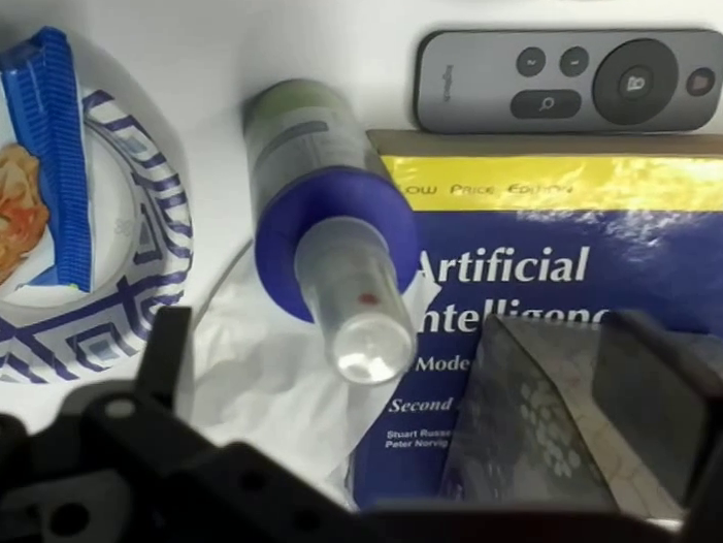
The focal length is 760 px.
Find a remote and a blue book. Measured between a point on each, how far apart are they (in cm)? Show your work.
Remote: at (574, 82), depth ≈ 33.5 cm
Blue book: at (596, 254), depth ≈ 33.2 cm
Gap across the image ≈ 7.7 cm
Depth gap = 33.5 − 33.2 = 0.3 cm
Straight-line distance = √(gap across the image² + depth gap²) = √(7.7² + 0.3²) = 7.7 cm
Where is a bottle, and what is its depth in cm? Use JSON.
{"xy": [332, 197], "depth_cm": 21.6}
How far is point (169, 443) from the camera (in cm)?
10.5
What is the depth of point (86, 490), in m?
0.113
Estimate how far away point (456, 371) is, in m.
0.354
